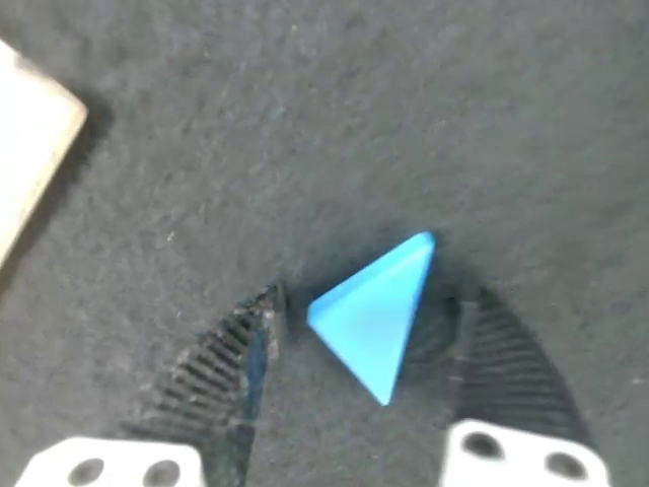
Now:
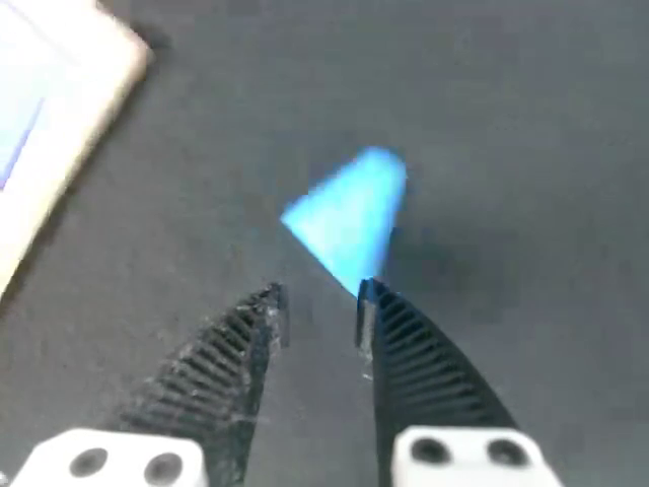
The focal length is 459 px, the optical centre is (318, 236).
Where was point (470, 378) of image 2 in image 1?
on the gripper
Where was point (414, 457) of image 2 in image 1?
on the gripper
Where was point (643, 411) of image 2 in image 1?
out of view
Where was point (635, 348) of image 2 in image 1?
out of view
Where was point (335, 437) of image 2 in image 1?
out of view
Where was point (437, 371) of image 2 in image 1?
on the gripper
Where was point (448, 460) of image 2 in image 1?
on the gripper
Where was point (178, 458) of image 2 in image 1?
on the gripper
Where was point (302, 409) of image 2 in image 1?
out of view
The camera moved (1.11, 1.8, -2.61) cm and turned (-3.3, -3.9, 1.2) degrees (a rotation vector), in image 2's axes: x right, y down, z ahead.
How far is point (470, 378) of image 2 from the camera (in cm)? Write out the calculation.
In image 1: it moves with the camera, so can't triangulate
Depth by eye: about 9.4 cm
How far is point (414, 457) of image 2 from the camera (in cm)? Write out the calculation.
In image 1: it moves with the camera, so can't triangulate
Depth by eye: about 7.5 cm
